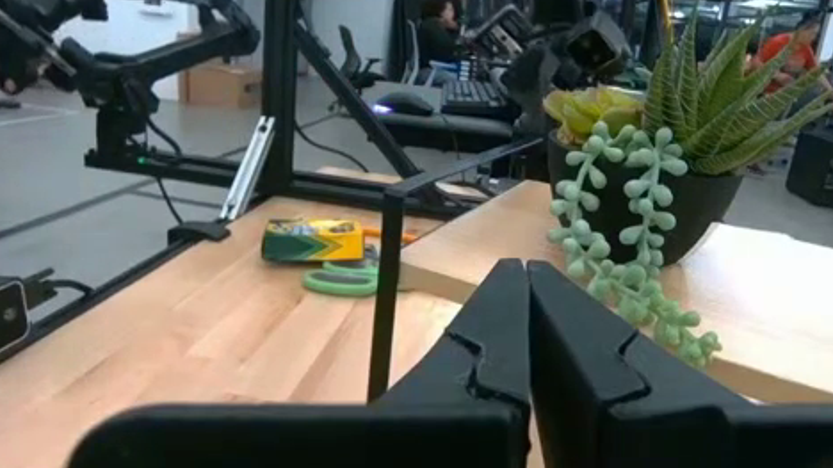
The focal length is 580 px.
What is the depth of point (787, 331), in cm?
24.9
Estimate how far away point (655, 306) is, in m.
0.23
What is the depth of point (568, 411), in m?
0.07
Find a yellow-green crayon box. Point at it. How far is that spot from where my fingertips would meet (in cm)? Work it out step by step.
Where the fingertips would meet: pixel (531, 284), depth ≈ 10.9 cm
Yellow-green crayon box: pixel (303, 241), depth ≈ 59.0 cm
Forward = object depth - fingertip depth = 59.0 - 10.9 = 48.1 cm
Right of the fingertips ≈ -18.5 cm
Down from the fingertips ≈ 3.7 cm
Total distance = sqrt(forward^2 + right^2 + down^2) = sqrt(48.1^2 + (-18.5)^2 + 3.7^2) = 51.7 cm
